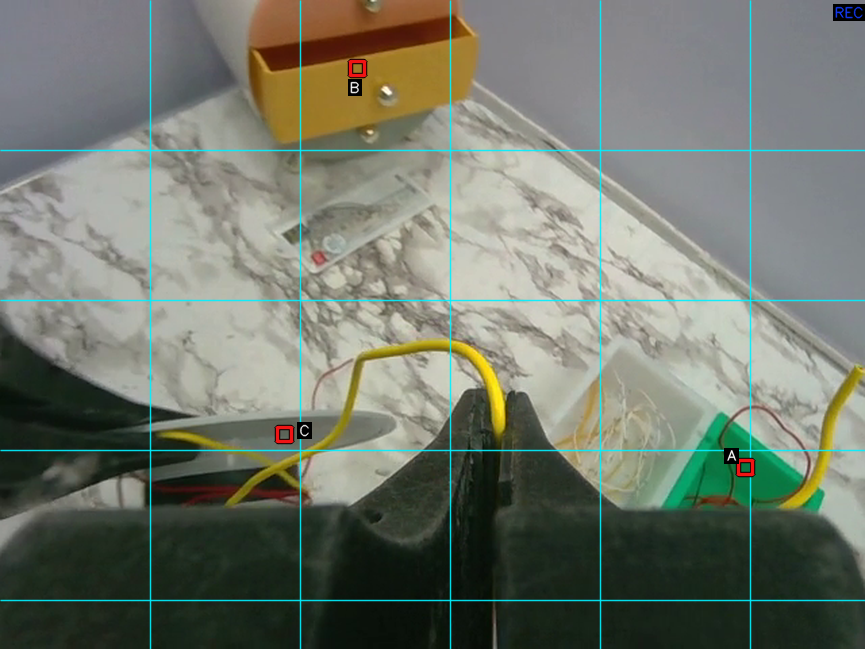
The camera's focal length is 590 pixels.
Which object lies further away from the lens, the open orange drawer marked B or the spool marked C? The open orange drawer.
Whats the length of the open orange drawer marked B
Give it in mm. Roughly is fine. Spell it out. Two hundred twenty-five millimetres.
